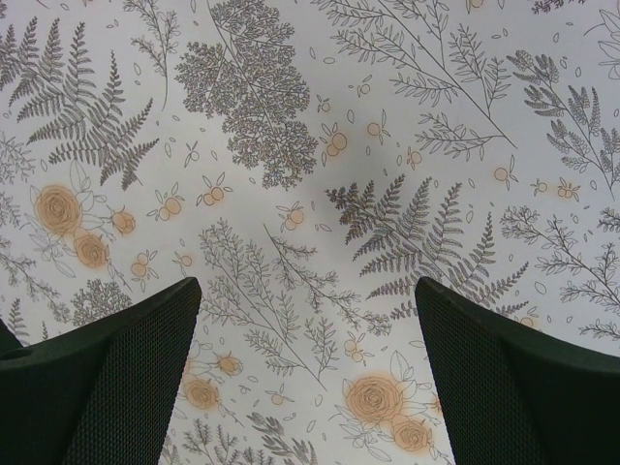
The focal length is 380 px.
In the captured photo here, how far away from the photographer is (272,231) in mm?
277

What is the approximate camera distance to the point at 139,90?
0.889 feet

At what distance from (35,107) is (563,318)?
1.357 feet

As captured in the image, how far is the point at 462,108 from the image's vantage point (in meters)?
0.243

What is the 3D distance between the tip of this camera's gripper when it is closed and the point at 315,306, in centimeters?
13.9

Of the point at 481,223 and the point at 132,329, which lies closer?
the point at 132,329

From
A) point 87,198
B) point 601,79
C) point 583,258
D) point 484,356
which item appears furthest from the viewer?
point 87,198

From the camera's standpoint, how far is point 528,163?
0.799 feet

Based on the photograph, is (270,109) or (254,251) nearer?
(270,109)

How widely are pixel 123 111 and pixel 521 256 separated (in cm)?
29.9

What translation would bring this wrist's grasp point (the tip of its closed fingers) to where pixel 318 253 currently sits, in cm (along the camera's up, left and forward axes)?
(0.7, -0.7, 12.6)

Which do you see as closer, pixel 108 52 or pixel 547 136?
pixel 547 136

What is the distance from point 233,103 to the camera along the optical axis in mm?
263

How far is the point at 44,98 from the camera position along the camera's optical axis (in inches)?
11.12

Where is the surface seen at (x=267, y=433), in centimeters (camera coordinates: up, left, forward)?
(-16.2, 3.5, 31.2)

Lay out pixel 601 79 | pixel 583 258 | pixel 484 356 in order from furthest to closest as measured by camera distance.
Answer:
pixel 583 258 > pixel 601 79 > pixel 484 356

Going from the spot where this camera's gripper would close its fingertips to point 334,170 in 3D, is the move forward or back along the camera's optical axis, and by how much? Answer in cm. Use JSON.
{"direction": "forward", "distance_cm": 11.3}

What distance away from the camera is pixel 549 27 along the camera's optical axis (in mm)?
227

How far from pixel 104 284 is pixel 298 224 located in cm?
16.9

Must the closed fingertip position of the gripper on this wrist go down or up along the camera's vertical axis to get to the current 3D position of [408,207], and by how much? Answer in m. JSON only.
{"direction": "up", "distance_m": 0.039}

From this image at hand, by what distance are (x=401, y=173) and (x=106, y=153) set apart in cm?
21.8

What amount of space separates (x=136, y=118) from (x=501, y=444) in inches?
11.34

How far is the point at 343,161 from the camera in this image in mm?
260

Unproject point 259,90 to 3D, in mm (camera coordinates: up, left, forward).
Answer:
(100, 35, 259)

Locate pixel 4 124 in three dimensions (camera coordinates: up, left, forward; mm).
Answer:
(87, 237, 292)

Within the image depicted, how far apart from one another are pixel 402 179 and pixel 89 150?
0.233 meters

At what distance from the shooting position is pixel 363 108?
0.252m
